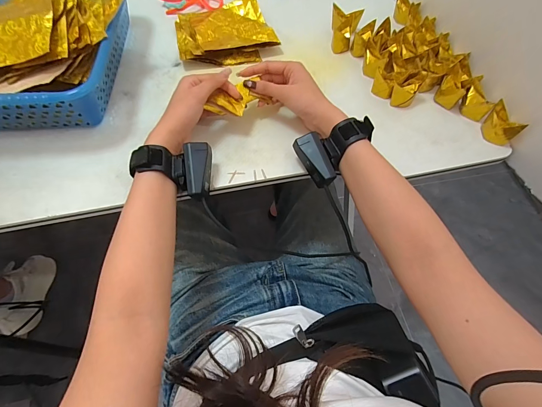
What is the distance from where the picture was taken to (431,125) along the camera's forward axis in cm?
46.5

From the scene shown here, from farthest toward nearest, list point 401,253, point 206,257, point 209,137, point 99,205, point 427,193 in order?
1. point 427,193
2. point 206,257
3. point 209,137
4. point 99,205
5. point 401,253

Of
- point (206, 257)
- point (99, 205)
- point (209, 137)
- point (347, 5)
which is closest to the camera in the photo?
point (99, 205)

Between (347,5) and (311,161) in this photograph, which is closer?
(311,161)

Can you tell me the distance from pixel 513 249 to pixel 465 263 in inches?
47.12

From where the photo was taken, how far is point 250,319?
0.40 metres

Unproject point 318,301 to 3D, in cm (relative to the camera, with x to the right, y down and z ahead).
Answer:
(7.0, 14.4, 44.4)

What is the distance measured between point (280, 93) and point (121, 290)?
0.31 m

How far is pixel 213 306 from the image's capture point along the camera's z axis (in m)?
0.46

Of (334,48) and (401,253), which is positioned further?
(334,48)

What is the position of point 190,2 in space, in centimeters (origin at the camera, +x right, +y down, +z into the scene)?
(-16.4, -40.8, 61.1)

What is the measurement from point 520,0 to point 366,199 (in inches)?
14.67

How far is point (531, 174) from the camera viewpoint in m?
0.42

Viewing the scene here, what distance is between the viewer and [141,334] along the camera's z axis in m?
0.27

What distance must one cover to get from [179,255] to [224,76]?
313 mm

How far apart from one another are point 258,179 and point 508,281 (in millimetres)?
1261

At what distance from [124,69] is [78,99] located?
6.06 inches

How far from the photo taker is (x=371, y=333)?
382 mm

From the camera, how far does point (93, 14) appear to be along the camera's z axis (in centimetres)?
44.3

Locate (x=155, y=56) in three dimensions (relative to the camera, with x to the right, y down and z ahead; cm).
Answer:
(-20.6, -26.2, 53.8)

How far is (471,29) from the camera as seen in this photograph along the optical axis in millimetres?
512

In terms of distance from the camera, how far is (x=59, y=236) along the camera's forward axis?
3.766 ft

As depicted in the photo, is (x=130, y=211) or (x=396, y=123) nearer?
(x=130, y=211)
